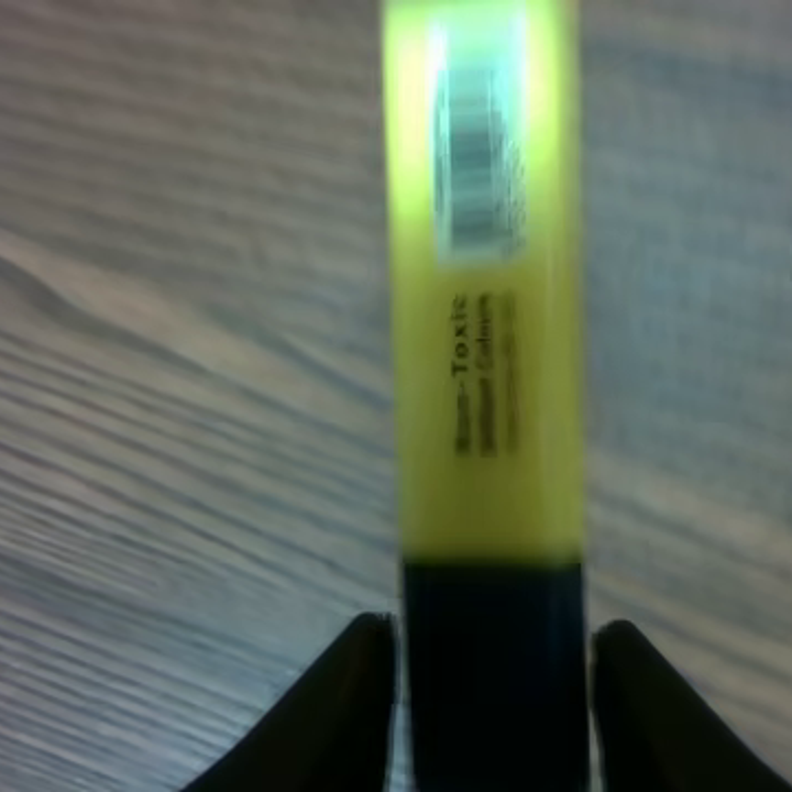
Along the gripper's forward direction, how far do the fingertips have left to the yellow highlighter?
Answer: about 0.8 centimeters
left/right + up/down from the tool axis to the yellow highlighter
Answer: left: 0.2 centimeters, up: 7.2 centimeters
